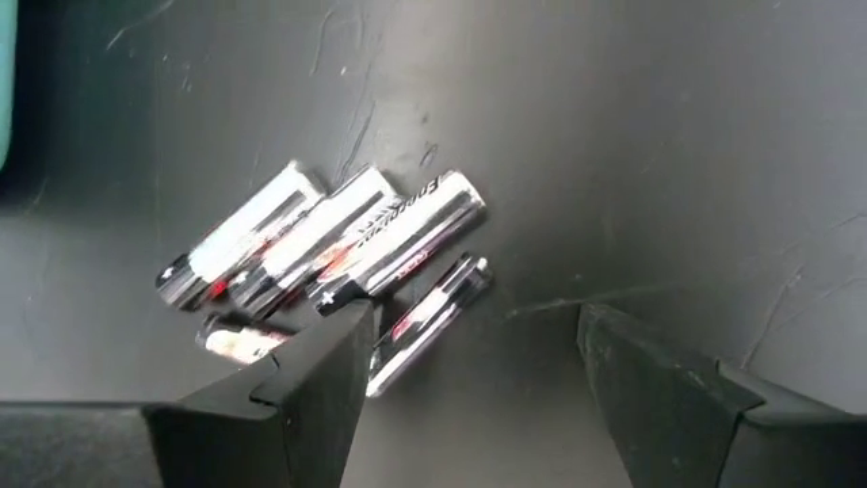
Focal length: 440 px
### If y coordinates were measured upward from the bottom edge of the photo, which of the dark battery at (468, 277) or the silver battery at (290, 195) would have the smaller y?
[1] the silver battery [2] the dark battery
2

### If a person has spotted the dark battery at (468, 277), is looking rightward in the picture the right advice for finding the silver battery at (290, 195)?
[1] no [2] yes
1

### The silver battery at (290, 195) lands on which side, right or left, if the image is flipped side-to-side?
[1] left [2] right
2

